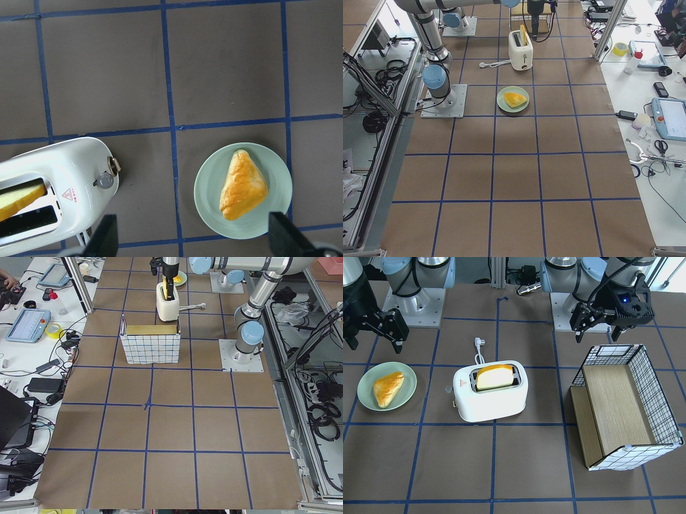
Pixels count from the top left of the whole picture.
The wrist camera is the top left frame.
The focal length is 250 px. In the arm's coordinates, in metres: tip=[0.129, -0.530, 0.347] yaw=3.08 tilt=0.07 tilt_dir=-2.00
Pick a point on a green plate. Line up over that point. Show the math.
Green plate: at (210, 199)
Going straight down, the gripper lands at: (175, 151)
Offset right in the picture ≈ 0.071 m
Offset up in the picture ≈ -0.100 m
Picture right, in the arm's axes = (cos(yaw), sin(yaw)) = (cos(3.08), sin(3.08)) = (-0.998, 0.062)
Picture up, in the arm's axes = (-sin(yaw), cos(yaw)) = (-0.062, -0.998)
Move = offset right * picture right + offset up * picture up = 0.071 * (-0.998, 0.062) + (-0.100) * (-0.062, -0.998) = (-0.065, 0.104) m
New position = tip + move = (0.129, -0.530) + (-0.065, 0.104) = (0.064, -0.426) m
Distance to move = sqrt((-0.065)^2 + 0.104^2) = 0.123 m
Lined up already (within 0.02 m)? 0.123 >= 0.02, so no
